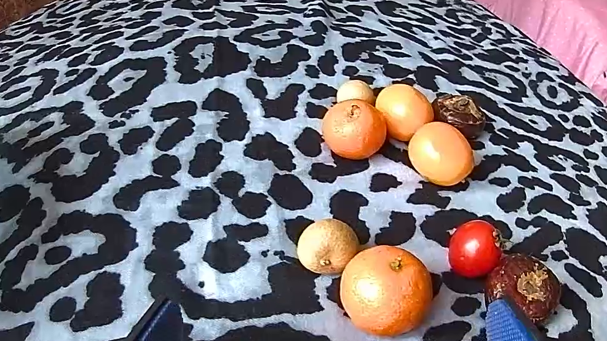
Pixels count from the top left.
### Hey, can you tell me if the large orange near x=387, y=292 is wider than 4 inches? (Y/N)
N

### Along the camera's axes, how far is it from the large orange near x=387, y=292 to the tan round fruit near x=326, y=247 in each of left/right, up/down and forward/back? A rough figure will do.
left: 1 inch, up: 1 inch and forward: 1 inch

